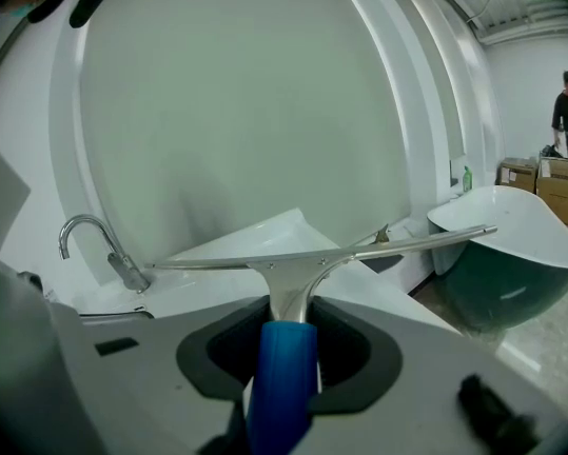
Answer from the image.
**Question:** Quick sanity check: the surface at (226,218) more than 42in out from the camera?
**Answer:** No.

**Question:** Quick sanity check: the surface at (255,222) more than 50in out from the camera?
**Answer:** No.

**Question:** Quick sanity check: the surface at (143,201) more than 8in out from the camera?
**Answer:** Yes.

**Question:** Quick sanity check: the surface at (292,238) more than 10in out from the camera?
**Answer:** Yes.

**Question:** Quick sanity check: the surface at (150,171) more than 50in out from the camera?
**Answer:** No.

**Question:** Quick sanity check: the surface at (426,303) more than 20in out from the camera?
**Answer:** Yes.

